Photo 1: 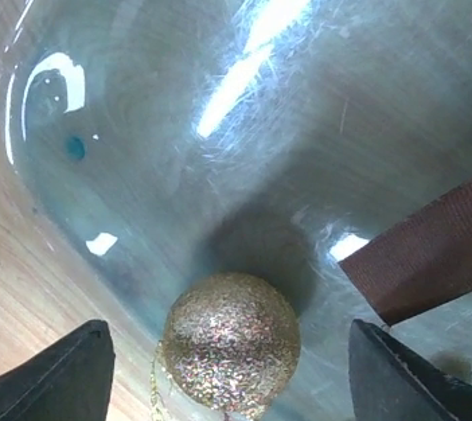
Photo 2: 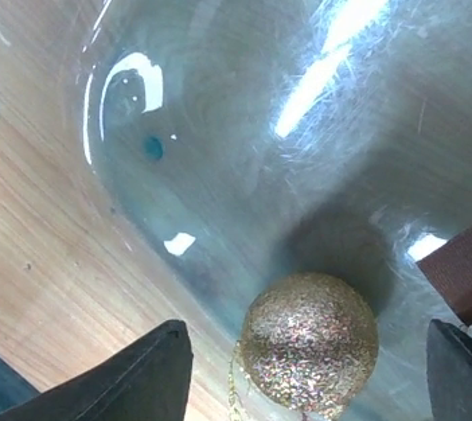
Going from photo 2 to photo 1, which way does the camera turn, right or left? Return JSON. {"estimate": "right"}
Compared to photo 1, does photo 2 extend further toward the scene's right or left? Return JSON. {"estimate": "left"}
